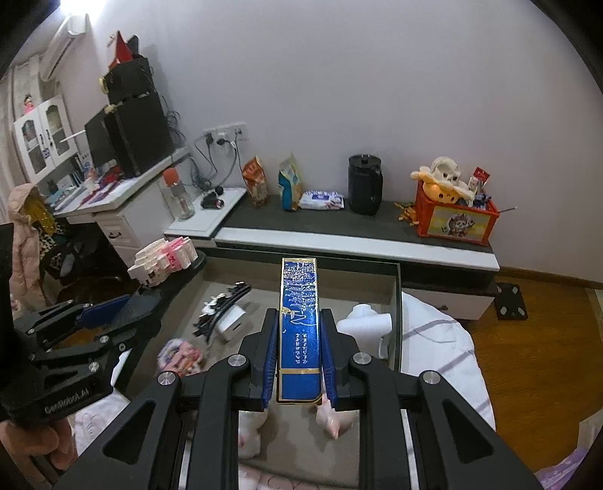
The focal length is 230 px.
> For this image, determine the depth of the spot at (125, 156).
About 78.5 cm
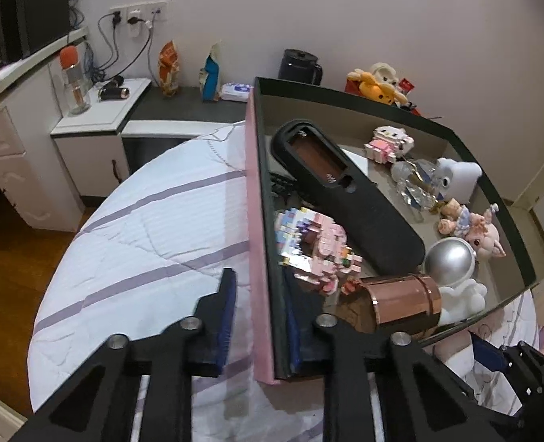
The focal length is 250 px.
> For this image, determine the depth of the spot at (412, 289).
About 11.7 cm
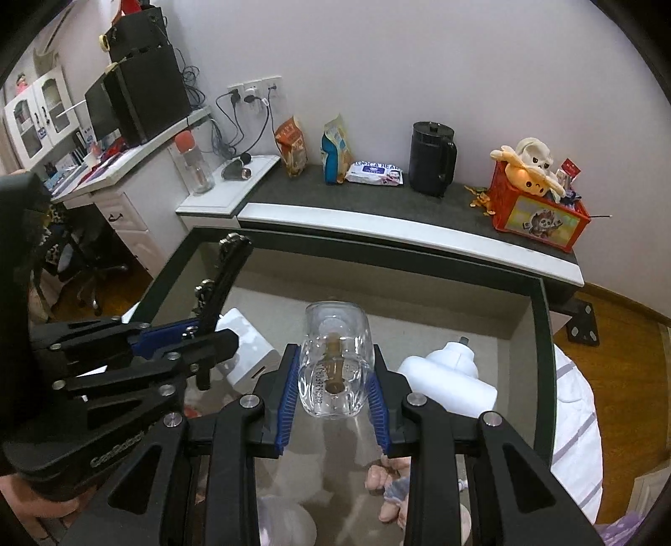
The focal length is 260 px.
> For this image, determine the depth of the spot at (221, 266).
About 12.8 cm
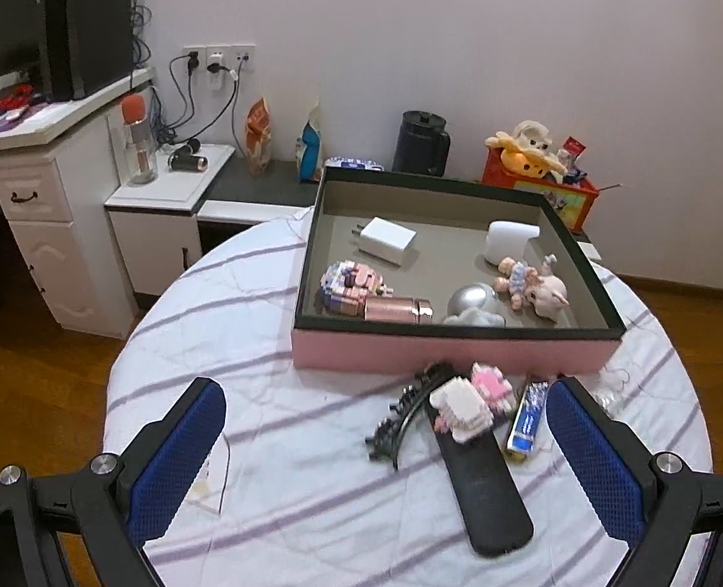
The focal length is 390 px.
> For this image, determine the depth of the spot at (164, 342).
About 30.1 cm
